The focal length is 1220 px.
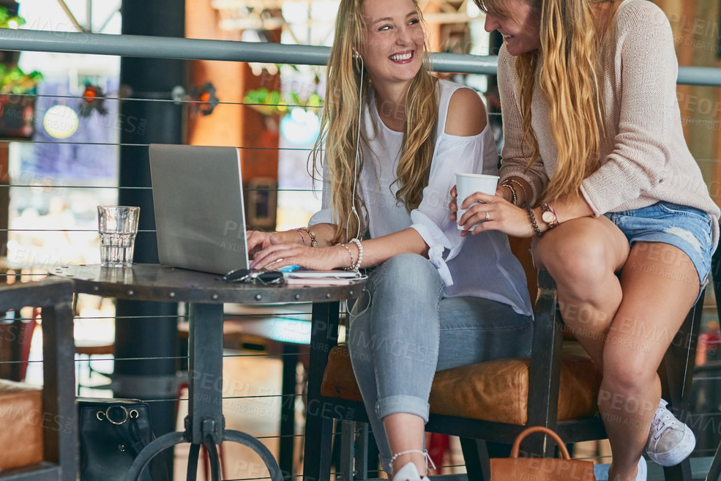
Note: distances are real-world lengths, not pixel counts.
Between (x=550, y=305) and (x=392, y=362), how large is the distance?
350 mm

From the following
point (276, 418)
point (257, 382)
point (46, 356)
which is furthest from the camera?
point (257, 382)

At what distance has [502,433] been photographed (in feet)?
8.21

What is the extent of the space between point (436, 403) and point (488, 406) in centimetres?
12

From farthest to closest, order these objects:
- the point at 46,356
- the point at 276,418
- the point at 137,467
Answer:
the point at 276,418 → the point at 137,467 → the point at 46,356

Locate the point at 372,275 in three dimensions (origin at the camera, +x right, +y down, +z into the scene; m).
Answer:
(0.03, 0.07, 2.53)

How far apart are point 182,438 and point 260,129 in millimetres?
13672

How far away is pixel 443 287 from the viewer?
8.64ft

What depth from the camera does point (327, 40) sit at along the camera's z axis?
1402cm

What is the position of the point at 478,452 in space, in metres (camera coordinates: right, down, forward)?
(0.29, 0.52, 3.02)

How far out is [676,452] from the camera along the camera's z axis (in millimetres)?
2659

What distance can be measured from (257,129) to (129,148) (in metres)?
8.47

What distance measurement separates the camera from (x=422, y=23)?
2.77 meters

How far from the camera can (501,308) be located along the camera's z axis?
2.70 m

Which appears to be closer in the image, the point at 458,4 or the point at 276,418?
the point at 276,418

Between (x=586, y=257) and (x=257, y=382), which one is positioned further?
(x=257, y=382)

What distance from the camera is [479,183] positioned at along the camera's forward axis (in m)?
2.47

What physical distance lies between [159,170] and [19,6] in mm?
10036

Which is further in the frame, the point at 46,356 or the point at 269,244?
the point at 269,244

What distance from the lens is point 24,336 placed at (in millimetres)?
6272

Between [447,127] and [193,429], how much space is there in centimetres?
87

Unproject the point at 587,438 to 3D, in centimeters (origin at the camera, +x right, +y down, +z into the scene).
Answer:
(48, 42, 263)

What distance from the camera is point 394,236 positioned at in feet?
8.55
